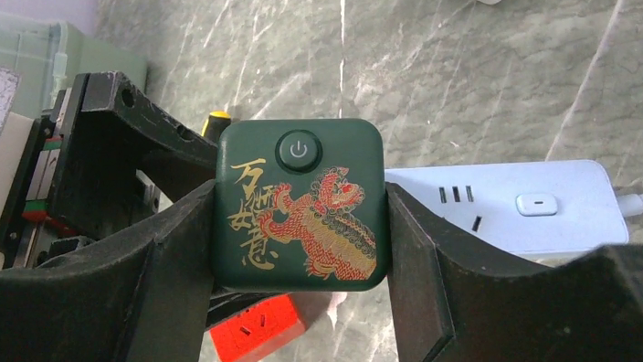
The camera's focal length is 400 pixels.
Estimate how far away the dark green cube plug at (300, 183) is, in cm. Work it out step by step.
Real size ≈ 5.5 cm
Edges: (300, 120), (300, 290)
Apparent size = 290 − 120 = 170 px
Distance from the camera = focal length × real size / apparent size = 400 × 5.5 / 170 = 12.9 cm
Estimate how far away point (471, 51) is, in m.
0.27
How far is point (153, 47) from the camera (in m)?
0.53
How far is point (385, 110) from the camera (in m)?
0.30
